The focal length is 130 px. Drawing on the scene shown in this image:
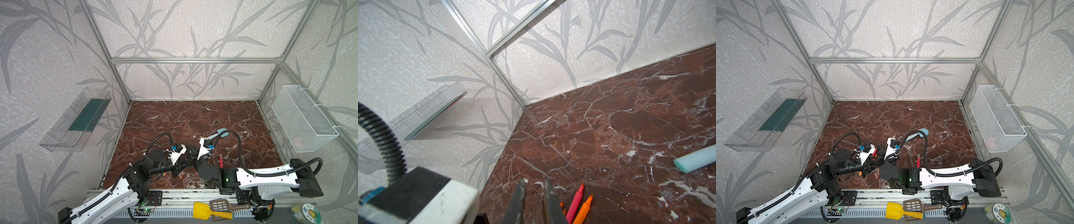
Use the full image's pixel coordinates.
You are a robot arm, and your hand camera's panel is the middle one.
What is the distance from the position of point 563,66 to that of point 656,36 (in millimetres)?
358

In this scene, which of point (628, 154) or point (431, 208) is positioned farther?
point (628, 154)

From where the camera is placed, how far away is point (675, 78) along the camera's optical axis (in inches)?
15.48

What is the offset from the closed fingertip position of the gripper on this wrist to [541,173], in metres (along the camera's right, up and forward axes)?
(0.033, -0.146, 0.339)

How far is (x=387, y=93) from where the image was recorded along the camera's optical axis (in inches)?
16.97

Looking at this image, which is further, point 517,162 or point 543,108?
point 543,108

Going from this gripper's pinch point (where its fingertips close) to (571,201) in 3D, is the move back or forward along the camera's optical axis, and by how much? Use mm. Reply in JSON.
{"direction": "forward", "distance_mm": 231}

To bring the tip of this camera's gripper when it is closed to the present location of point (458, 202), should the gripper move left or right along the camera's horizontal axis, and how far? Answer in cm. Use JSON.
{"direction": "left", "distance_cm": 4.1}

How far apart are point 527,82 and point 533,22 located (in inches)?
12.06

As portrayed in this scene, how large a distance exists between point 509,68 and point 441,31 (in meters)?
0.36

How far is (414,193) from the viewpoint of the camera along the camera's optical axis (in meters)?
0.07

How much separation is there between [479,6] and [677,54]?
0.85m

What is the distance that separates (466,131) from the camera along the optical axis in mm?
609

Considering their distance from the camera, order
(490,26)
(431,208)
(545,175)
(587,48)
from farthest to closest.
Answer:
(490,26)
(587,48)
(545,175)
(431,208)

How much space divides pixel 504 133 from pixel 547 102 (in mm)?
318

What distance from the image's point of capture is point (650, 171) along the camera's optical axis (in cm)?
27.9

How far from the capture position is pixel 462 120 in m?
0.61

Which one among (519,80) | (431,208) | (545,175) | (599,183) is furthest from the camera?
(519,80)

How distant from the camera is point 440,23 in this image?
606 millimetres

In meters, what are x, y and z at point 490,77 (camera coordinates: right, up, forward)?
(-0.257, 0.201, 0.770)

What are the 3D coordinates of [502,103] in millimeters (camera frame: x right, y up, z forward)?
(-192, 60, 805)

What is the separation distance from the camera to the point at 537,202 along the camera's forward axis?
0.229 feet

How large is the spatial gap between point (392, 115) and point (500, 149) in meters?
0.46

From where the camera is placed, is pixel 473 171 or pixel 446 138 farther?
pixel 473 171

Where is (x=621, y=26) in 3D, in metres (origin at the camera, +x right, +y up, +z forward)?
(0.345, 0.311, 0.486)

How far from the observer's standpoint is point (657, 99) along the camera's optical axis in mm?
380

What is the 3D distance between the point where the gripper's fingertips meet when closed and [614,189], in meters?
0.30
